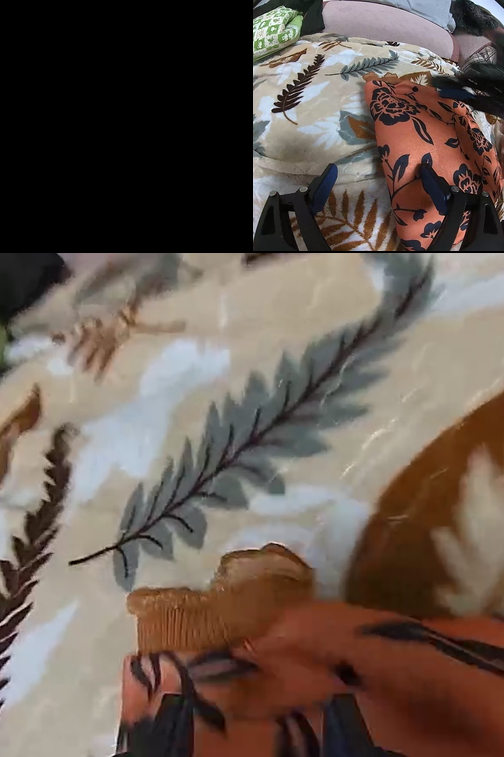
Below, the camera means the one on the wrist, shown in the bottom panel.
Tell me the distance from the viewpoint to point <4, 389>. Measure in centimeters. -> Approx. 43.8 cm.
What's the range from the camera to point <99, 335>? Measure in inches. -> Approx. 14.9 in.
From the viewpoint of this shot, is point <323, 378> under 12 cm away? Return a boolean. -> False
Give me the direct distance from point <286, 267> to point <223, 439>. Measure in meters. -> Approx. 0.126 m.
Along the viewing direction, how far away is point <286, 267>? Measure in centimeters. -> Approx. 30.1 cm.
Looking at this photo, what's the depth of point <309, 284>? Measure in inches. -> Approx. 11.1 in.
